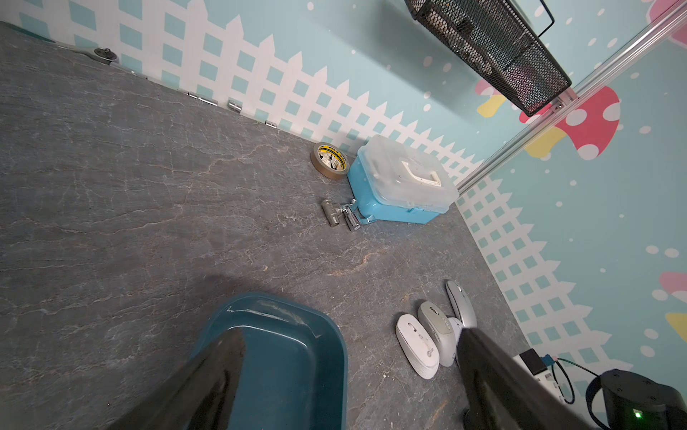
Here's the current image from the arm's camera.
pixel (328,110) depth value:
61.7 centimetres
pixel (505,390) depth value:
6.8 centimetres
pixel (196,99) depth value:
48.6 centimetres
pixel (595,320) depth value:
60.4 centimetres
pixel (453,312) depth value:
54.9 centimetres
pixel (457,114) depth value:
71.6 centimetres
